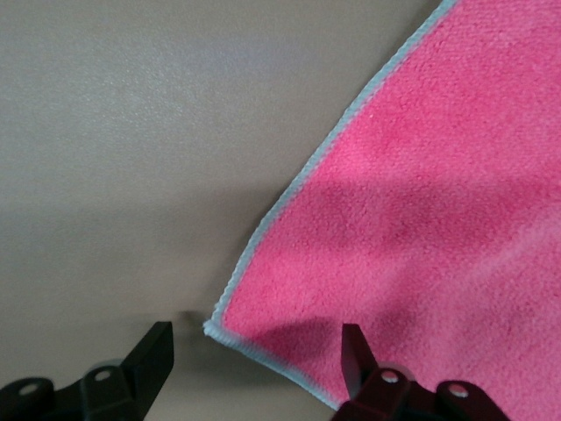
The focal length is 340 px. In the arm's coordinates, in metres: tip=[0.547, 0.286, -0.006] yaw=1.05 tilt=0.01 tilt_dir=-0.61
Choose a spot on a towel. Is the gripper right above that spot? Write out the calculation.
Towel: at (415, 230)
Where the gripper would land: (260, 335)
Error right in the image ≈ 0.072 m
Error up in the image ≈ 0.051 m
Image right, in the arm's axes = (cos(yaw), sin(yaw)) = (cos(1.05), sin(1.05)) = (0.498, 0.867)
Image up, in the arm's axes = (-sin(yaw), cos(yaw)) = (-0.867, 0.498)
Move = error right · image right + error up · image up = 0.072 · (0.498, 0.867) + 0.051 · (-0.867, 0.498) = (-0.008, 0.088) m
New position = tip + move = (0.547, 0.286) + (-0.008, 0.088) = (0.539, 0.374) m
Distance to move = √((-0.008)² + 0.088²) = 0.088 m
Lined up (within 0.02 m)? 0.088 ≥ 0.02, so no
